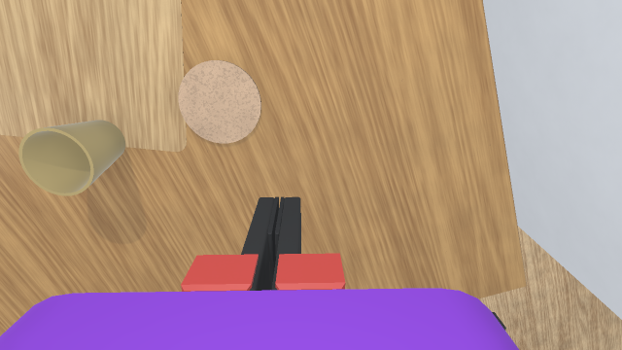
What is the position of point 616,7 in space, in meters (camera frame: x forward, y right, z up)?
(0.269, 0.246, 0.135)

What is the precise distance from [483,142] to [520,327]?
1272 millimetres

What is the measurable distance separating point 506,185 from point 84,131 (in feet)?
1.55

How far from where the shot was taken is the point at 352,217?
16.79 inches

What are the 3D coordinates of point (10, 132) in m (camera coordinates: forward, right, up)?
(0.387, -0.349, 0.049)

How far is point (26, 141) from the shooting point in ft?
1.02

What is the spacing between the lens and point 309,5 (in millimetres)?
336

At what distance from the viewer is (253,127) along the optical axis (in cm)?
37.9

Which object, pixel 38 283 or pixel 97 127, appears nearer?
pixel 97 127

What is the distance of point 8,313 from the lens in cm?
48.9

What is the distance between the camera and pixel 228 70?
35.6 centimetres

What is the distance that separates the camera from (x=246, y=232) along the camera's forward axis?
43.6cm

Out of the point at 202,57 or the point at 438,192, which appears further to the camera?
the point at 438,192

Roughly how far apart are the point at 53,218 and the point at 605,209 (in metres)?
0.65

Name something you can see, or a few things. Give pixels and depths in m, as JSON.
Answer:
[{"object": "cup", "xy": [66, 158], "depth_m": 0.361}, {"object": "coaster", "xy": [220, 101], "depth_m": 0.368}]

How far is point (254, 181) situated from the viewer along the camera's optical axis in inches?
16.08

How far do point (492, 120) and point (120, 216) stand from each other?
46.7 centimetres

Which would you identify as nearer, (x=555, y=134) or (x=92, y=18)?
(x=92, y=18)
